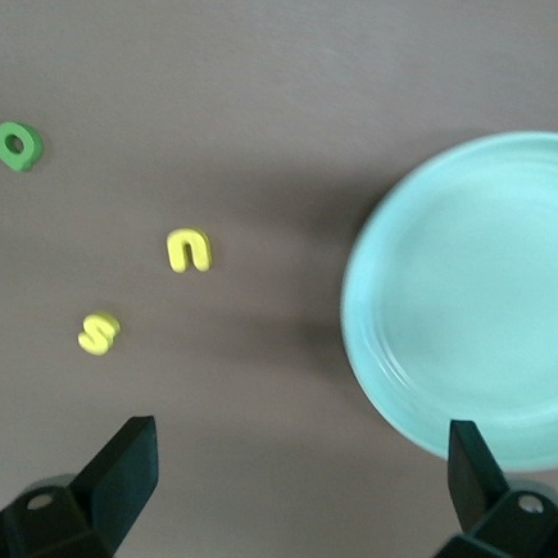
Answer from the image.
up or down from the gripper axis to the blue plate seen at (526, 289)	up
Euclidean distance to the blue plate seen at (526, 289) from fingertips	7 in
